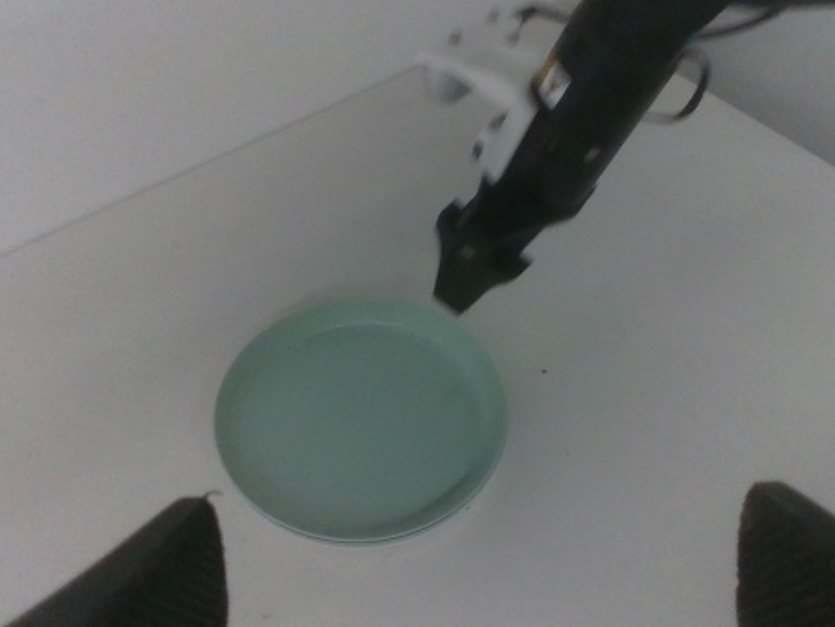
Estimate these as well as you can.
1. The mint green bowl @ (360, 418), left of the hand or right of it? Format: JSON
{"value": "left"}
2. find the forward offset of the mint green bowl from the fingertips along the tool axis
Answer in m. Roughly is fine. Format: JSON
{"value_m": 0.40}
